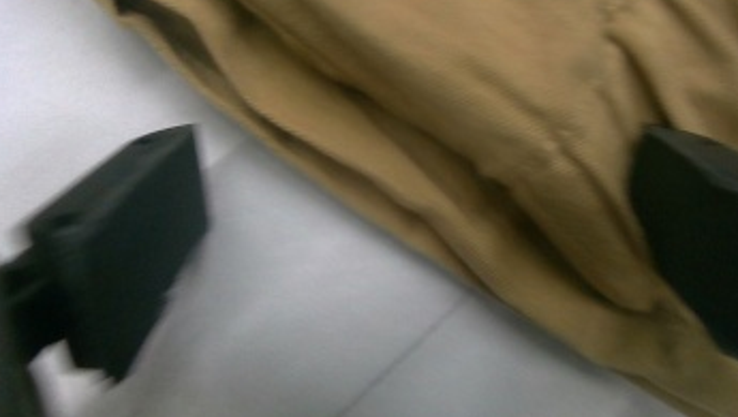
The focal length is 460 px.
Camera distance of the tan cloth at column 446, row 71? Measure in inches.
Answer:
3.0 in
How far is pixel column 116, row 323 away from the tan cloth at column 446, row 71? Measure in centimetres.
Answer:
6.2 cm
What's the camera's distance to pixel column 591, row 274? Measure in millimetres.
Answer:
81 mm
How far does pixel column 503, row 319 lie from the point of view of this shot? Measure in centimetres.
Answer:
9.3 cm
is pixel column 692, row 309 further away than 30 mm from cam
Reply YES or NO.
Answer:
YES
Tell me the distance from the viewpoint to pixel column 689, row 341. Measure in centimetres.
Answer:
7.8 cm
